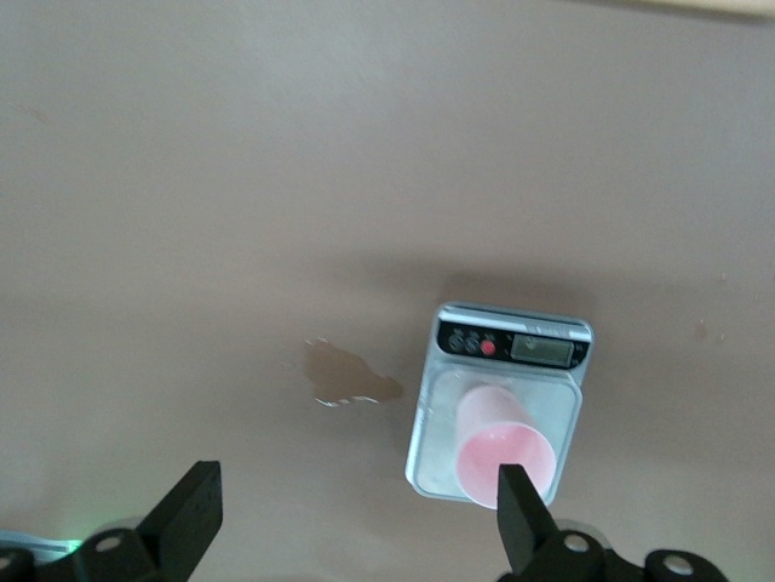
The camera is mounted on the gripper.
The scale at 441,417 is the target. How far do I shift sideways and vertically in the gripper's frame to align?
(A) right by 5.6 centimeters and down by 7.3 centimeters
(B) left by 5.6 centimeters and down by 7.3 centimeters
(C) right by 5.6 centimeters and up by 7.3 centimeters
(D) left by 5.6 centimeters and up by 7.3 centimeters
(A) right by 5.6 centimeters and down by 7.3 centimeters
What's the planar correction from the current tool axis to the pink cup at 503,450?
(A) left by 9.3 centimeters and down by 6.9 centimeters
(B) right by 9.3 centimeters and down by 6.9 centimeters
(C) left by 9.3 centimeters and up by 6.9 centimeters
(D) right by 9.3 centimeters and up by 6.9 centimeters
(B) right by 9.3 centimeters and down by 6.9 centimeters
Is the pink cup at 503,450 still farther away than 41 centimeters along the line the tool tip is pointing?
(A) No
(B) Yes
(A) No
